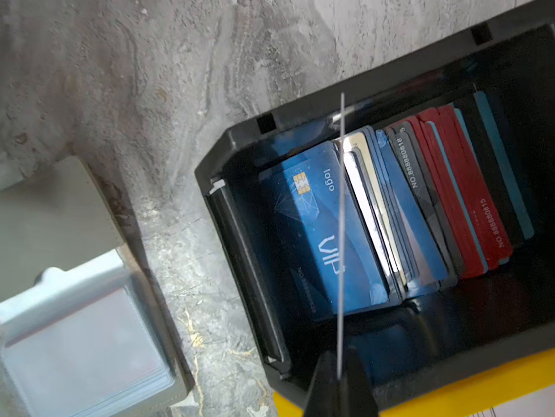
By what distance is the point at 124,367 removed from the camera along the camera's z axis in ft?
0.78

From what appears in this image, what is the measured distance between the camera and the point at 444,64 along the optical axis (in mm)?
115

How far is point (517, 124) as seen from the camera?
15.5 centimetres

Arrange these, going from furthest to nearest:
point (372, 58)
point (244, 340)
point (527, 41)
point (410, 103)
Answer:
point (244, 340)
point (372, 58)
point (410, 103)
point (527, 41)

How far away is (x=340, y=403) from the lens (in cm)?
7.6

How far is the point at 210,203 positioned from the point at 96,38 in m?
0.14

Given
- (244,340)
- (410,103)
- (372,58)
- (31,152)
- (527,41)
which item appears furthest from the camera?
(31,152)

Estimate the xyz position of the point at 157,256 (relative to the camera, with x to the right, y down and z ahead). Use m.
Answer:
(-0.076, 0.028, 0.238)

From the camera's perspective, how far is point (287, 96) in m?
0.21

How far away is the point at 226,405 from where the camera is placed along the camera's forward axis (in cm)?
23.6

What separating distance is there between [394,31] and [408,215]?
0.352ft

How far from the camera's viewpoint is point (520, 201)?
0.559ft

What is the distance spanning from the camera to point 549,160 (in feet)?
0.44

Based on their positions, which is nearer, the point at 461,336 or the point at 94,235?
the point at 461,336

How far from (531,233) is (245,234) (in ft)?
0.53

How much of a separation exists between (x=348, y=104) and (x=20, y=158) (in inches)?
9.21

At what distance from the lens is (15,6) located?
0.804 feet

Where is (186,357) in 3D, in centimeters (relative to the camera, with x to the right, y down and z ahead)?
(-5.6, 9.0, 24.0)

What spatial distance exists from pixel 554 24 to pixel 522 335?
112 mm

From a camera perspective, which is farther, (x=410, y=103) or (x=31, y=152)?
(x=31, y=152)

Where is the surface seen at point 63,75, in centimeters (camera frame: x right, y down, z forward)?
(-13.8, -8.4, 24.1)

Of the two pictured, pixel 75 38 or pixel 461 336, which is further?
pixel 75 38

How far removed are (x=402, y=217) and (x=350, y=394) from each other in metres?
0.12
